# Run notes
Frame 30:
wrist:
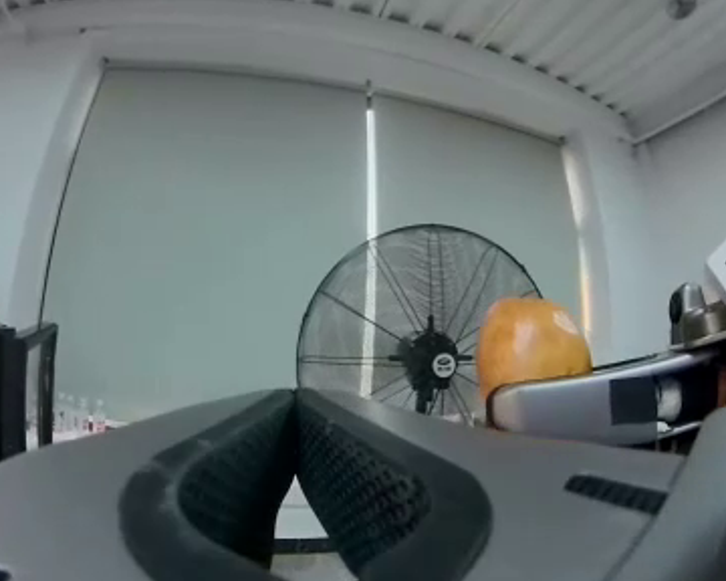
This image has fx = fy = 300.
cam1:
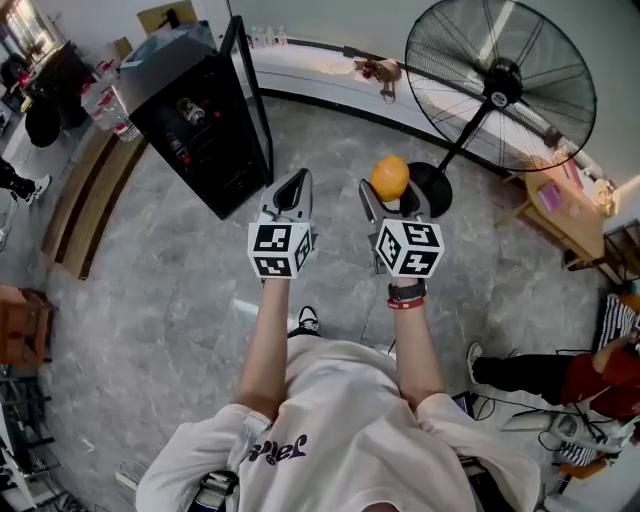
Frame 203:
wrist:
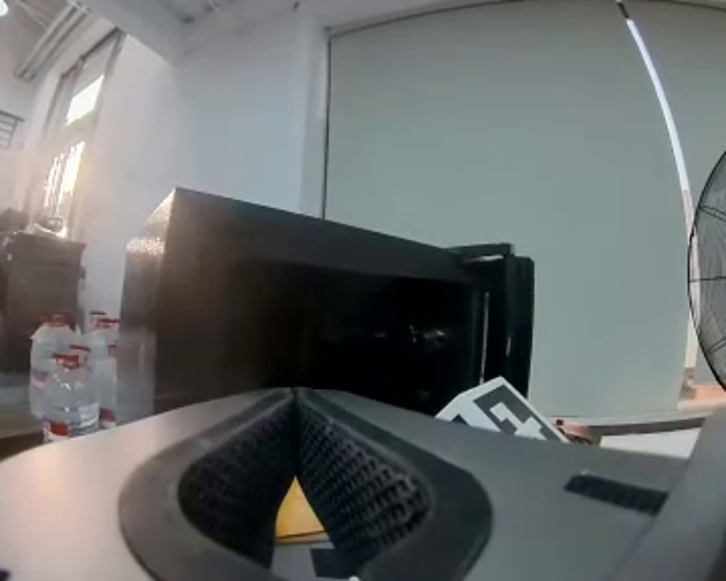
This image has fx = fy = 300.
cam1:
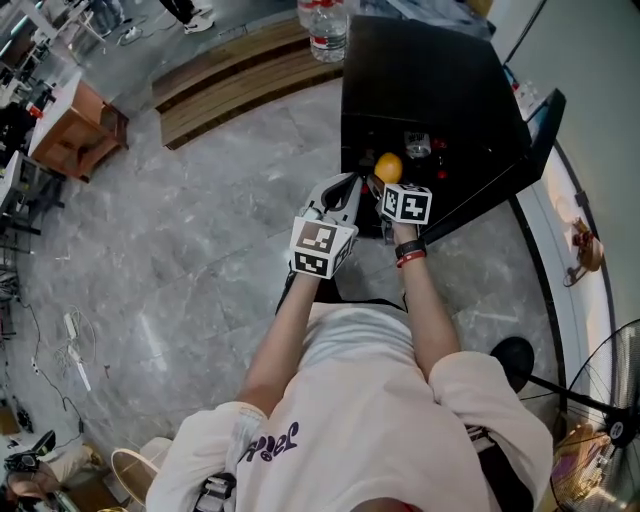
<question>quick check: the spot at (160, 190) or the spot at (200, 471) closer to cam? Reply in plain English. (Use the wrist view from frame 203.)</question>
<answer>Weighing the spot at (160, 190) against the spot at (200, 471) for camera distance, the nearer is the spot at (200, 471).</answer>
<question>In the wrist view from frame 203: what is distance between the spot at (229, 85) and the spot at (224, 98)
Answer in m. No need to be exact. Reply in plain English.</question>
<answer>From the spot at (229, 85) to the spot at (224, 98) it is 0.1 meters.</answer>
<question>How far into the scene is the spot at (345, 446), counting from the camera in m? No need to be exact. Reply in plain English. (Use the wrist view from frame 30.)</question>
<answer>Measured from the camera, the spot at (345, 446) is 0.1 meters away.</answer>
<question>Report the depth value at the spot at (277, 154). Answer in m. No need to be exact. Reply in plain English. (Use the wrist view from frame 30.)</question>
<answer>From where the picture was taken, the spot at (277, 154) is about 1.6 meters away.</answer>
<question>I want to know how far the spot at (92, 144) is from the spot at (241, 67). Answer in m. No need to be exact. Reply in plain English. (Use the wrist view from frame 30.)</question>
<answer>The estimated distance from the spot at (241, 67) to the spot at (92, 144) is 1.1 meters.</answer>
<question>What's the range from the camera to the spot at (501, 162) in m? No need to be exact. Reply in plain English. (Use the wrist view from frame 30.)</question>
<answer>The z-distance from the camera to the spot at (501, 162) is 2.2 meters.</answer>
